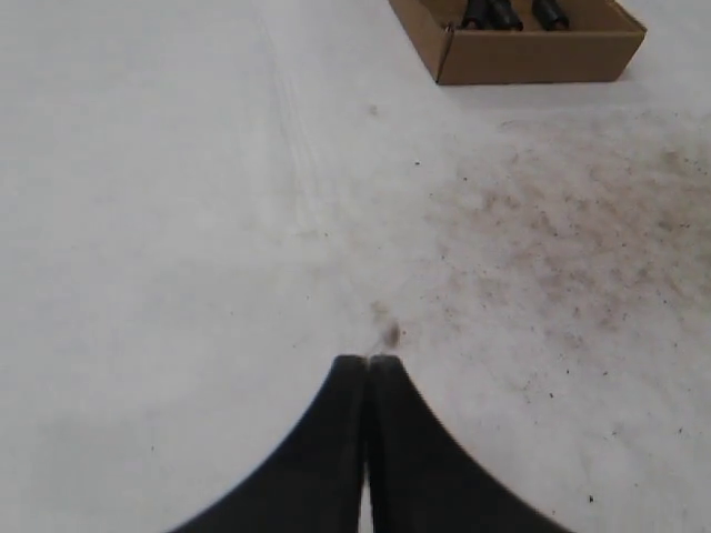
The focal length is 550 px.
which is nearer, the point at <407, 359> or the point at <540, 101>
the point at <407, 359>

In terms of distance to the camera, which is greater: the point at <231, 78> or the point at <307, 237>?
the point at <231, 78>

Tell me the distance between the camera and the point at <473, 383>. [cm]
23.0 cm

When you look at this picture and think about how far things are from the camera, which would you say is nearer, the point at <348, 285> or the point at <24, 54>?
the point at <348, 285>

From the point at <24, 54>, how far is the point at <348, 285> in cm?
25.1 cm

